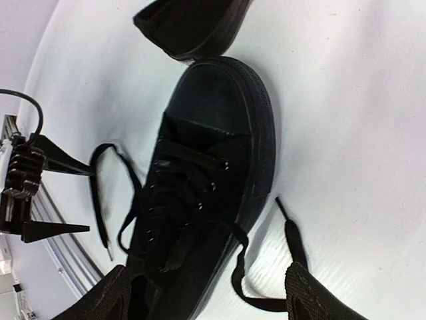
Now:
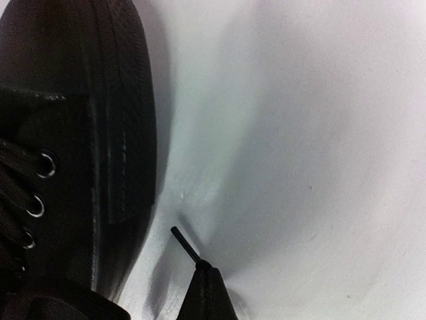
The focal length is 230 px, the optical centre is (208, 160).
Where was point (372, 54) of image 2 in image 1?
[397, 108]
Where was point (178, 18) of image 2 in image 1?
[283, 87]
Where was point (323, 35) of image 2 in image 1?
[366, 98]
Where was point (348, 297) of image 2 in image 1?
[379, 270]
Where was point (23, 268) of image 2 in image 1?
[187, 224]
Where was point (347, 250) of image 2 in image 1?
[377, 233]
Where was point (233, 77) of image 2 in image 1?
[314, 125]
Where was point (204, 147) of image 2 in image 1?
[298, 164]
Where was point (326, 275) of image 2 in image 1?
[364, 249]
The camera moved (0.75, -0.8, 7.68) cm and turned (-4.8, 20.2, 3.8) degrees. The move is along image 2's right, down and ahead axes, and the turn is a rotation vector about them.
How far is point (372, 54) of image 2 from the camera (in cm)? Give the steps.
Same point in image 1: (397, 108)
Lens distortion: too large to triangulate
Depth by eye ≈ 7.5 cm
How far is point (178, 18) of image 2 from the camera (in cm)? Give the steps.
Same point in image 1: (283, 87)
Lens distortion: too large to triangulate
Depth by eye ≈ 8.6 cm
